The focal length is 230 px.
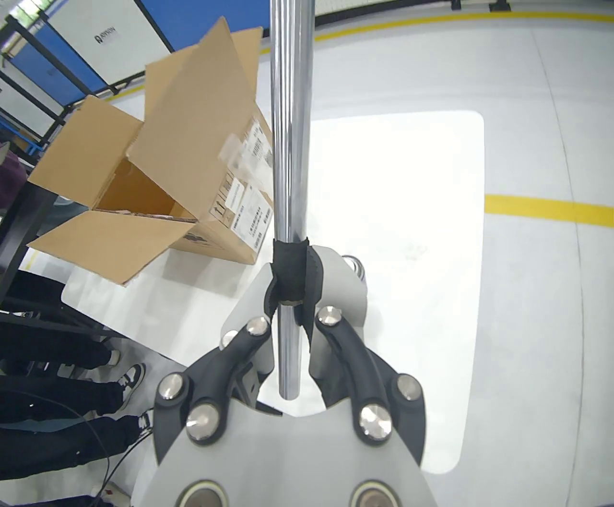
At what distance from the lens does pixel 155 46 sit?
7.118ft

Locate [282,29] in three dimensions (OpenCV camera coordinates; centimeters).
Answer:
(-0.5, -7.9, 7.5)

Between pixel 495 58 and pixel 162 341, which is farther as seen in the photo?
pixel 495 58

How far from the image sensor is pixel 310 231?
17.44 inches

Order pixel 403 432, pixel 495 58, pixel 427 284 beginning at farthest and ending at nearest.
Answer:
pixel 495 58
pixel 427 284
pixel 403 432

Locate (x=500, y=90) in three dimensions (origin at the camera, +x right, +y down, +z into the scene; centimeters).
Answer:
(110.2, -90.2, 111.6)

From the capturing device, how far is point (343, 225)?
424 millimetres

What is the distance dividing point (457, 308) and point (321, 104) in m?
1.624

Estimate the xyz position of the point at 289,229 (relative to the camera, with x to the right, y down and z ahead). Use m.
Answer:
(-0.004, -0.012, 0.110)

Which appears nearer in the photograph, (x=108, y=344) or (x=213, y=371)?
(x=213, y=371)

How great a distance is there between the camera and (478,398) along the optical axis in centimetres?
70.5

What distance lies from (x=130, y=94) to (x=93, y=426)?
317.2cm

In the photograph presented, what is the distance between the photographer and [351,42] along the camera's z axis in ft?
5.609

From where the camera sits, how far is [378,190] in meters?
0.426

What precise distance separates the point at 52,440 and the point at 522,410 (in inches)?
57.24

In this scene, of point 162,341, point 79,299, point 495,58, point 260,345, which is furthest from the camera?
point 495,58

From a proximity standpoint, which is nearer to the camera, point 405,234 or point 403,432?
point 403,432

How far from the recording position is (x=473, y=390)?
0.717 metres

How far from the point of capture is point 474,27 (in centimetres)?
135.2

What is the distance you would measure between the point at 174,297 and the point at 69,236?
209mm

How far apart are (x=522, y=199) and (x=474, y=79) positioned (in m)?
0.829

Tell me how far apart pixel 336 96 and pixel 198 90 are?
5.116 ft

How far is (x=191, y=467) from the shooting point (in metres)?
0.050
